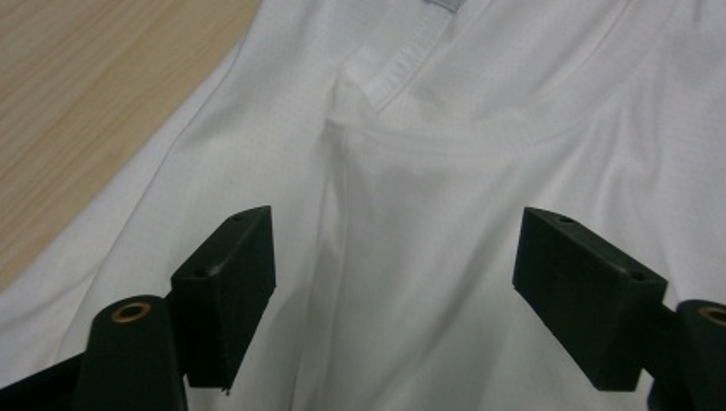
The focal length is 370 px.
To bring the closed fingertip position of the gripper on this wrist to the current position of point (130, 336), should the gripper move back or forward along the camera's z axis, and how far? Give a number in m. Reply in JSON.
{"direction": "back", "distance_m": 0.060}

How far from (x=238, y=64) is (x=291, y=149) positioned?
4.8 cm

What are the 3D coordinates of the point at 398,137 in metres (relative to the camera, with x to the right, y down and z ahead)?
(0.014, -0.028, 0.155)

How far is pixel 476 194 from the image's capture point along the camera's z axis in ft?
0.486

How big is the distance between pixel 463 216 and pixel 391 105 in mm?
59

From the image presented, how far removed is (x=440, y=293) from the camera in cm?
13.4

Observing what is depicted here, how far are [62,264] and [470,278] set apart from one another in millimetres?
148

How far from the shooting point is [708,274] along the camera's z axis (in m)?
0.137

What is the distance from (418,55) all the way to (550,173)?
8.0 cm

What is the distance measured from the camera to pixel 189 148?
152 millimetres

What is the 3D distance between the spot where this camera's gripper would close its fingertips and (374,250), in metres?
0.029

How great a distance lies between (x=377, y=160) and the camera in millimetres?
152

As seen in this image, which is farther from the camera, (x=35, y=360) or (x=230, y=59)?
(x=230, y=59)

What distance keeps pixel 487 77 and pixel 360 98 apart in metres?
0.059

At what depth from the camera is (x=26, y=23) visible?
0.584 ft

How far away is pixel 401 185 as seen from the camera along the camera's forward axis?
14.9 centimetres

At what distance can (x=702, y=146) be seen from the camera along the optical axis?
0.516 ft

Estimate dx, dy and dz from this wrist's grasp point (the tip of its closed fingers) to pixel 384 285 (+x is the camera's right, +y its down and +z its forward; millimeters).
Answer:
(-3, 18, 8)

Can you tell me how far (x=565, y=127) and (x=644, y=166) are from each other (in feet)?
0.117

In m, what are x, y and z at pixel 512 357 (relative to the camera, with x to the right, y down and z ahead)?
(0.052, 0.052, 0.128)

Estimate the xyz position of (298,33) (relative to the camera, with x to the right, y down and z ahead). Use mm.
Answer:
(-30, -82, 175)

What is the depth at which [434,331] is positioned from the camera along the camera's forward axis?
12.3 cm

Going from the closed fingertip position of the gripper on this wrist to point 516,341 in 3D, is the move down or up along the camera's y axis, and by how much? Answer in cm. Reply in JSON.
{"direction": "down", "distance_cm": 3.9}
